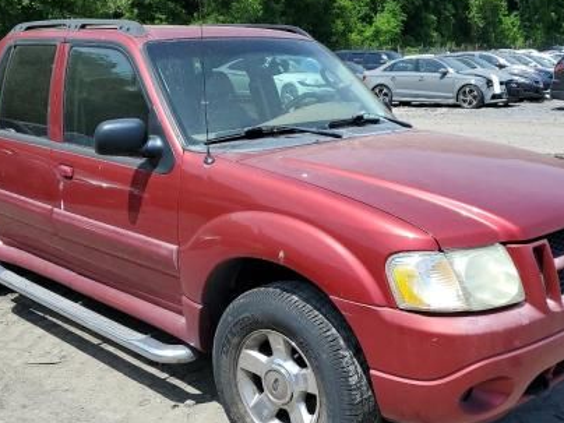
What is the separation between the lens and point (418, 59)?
23415 mm

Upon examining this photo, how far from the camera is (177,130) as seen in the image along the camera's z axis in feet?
12.1

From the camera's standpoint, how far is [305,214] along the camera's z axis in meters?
3.06

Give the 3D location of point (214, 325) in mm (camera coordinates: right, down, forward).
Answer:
(-319, 539, 3656)

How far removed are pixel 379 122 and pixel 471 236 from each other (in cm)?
170

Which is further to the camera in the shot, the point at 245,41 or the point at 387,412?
the point at 245,41

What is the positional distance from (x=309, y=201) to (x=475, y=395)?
963 millimetres

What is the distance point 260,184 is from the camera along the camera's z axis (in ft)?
10.7

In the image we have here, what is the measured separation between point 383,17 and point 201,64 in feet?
209

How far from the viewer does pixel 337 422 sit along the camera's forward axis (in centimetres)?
299

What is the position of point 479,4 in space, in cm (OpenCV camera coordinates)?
(1868, -1951, 7517)

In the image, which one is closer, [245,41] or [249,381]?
[249,381]

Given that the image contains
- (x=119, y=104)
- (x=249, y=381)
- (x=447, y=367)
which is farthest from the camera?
(x=119, y=104)

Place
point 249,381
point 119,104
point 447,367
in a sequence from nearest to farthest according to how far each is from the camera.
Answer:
point 447,367, point 249,381, point 119,104

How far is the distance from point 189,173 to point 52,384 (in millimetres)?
1567

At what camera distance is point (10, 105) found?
16.0ft

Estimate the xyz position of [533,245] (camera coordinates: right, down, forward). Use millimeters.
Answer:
(941, 126, 2929)

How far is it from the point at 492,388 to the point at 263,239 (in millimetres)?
1051

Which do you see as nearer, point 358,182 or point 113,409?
point 358,182

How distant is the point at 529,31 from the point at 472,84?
206 ft

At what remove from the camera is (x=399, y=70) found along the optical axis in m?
23.6

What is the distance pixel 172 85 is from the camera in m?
3.87

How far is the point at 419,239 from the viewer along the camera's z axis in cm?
278
